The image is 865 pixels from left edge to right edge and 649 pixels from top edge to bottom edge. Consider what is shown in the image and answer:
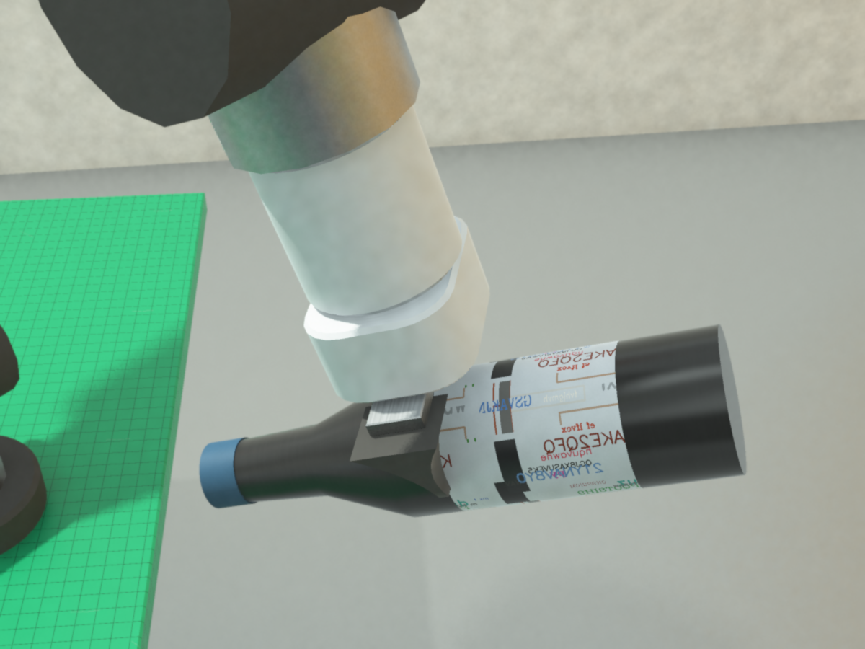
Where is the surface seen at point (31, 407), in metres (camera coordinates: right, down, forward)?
(-0.364, 0.075, 1.078)

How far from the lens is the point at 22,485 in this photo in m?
0.950

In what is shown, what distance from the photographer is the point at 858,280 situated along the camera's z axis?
266.2 centimetres

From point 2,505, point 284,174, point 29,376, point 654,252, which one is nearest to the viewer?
point 284,174

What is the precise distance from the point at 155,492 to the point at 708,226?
6.849 feet

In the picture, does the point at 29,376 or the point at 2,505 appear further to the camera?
the point at 29,376

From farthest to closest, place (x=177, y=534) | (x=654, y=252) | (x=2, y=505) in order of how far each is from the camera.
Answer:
(x=654, y=252)
(x=177, y=534)
(x=2, y=505)

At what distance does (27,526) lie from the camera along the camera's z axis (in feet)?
3.107

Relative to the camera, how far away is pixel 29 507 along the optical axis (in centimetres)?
94.3

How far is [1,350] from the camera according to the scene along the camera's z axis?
34.54 inches

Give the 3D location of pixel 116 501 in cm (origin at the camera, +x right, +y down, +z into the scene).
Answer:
(-26.2, 14.7, 98.5)

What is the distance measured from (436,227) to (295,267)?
0.179 ft

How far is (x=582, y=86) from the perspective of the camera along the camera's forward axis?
3100 mm

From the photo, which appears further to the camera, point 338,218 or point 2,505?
point 2,505

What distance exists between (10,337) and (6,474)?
236mm

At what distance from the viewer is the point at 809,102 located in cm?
321.6

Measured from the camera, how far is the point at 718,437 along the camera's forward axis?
444 mm

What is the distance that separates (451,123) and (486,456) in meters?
2.710

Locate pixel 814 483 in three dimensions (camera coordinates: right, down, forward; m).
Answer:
(0.694, 0.288, 2.158)

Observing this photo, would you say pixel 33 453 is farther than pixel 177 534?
No

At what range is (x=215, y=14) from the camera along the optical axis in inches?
13.07

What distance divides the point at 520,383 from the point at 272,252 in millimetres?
2327

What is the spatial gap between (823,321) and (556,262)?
1.956 ft
